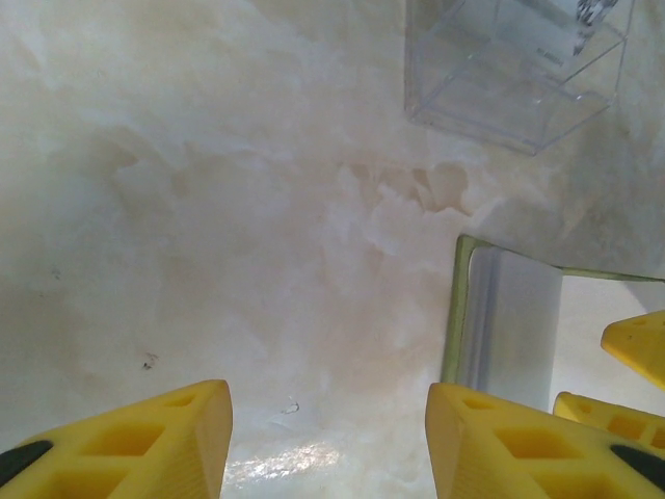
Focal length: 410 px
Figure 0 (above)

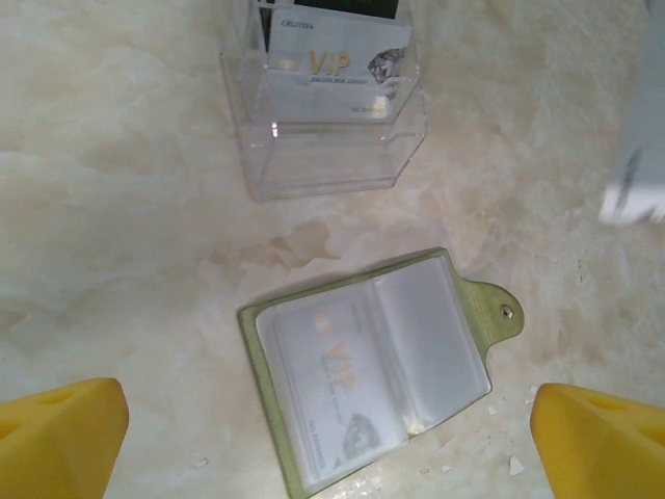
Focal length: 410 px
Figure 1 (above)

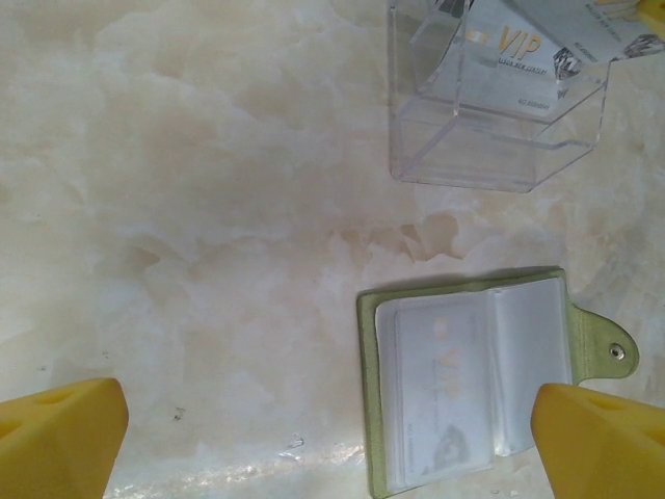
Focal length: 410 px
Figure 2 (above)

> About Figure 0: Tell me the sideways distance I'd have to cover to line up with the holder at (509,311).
10.3 cm right
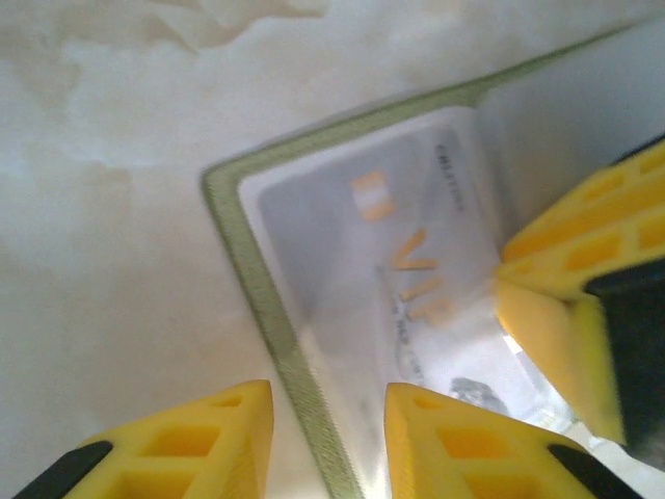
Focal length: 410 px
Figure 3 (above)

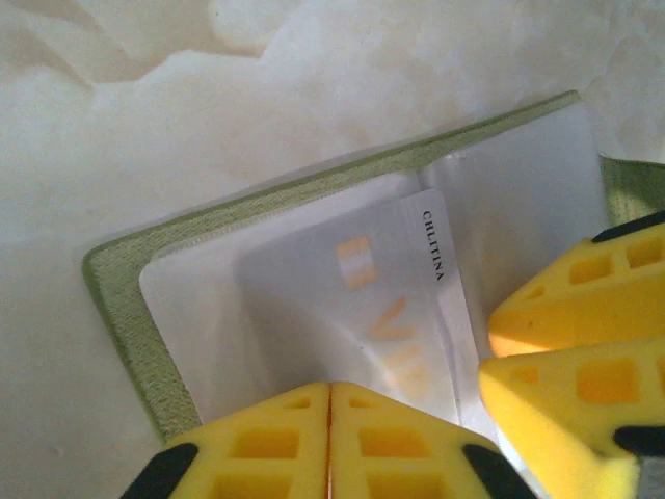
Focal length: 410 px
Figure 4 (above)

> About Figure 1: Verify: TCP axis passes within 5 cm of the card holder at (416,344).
No
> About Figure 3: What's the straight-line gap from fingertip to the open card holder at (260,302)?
3.0 cm
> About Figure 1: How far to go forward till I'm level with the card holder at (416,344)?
13.4 cm
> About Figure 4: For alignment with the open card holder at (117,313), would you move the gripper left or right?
Left
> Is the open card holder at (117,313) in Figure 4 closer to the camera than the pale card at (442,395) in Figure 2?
Yes
